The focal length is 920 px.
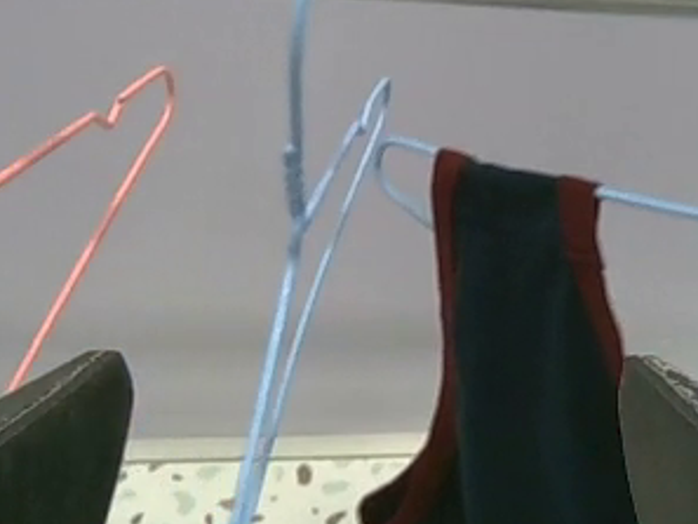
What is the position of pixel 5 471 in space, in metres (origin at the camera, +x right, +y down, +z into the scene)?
(-0.038, 0.023, 0.106)

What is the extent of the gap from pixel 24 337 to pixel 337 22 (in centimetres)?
35.0

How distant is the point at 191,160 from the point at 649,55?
0.30 metres

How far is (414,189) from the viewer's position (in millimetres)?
632

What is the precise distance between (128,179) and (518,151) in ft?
0.83

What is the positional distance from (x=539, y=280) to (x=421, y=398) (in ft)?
1.34

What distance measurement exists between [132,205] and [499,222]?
12.16 inches

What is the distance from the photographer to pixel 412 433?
79.2 centimetres

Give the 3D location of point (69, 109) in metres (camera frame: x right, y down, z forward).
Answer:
(-0.169, -0.093, 0.567)

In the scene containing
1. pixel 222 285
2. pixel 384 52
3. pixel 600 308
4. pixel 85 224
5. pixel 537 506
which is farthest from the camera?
pixel 222 285

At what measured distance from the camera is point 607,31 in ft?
1.78

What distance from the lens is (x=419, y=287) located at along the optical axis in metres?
0.70

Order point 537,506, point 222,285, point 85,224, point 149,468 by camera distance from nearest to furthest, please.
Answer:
point 537,506, point 85,224, point 222,285, point 149,468

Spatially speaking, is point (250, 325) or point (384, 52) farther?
point (250, 325)

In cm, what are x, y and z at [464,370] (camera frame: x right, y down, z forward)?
(5.7, 5.3, 45.3)

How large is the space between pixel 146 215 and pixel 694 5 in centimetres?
45.4

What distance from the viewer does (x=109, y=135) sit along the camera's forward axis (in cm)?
58.5

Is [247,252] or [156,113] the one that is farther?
[247,252]

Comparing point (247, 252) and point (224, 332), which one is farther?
point (224, 332)

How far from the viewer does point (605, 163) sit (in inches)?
24.24

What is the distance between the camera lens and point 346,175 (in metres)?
0.62

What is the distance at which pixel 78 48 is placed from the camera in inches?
21.17

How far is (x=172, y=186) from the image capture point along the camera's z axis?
2.018 feet
